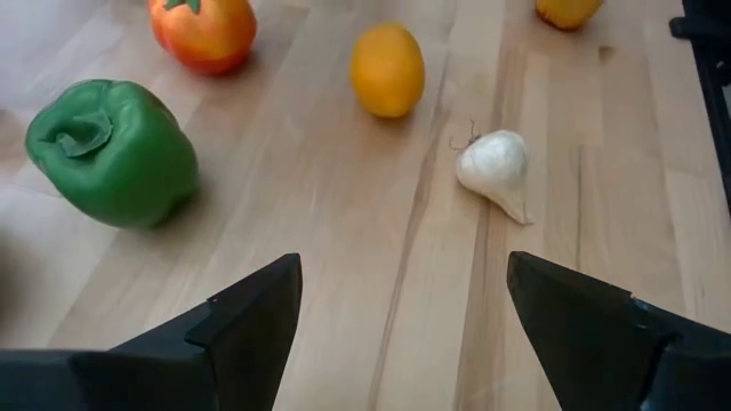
After img = np.flipud(img), which side of the green pepper at (x=107, y=144) is the bright yellow lemon on, left or right?
right
If the robot grabbed the bright yellow lemon when it meant to grab the green pepper at (x=107, y=144), did it err to the right or left?
right
Does a band rising from the image's bottom edge touch the green pepper at (x=107, y=144) before it touches the bright yellow lemon?
yes
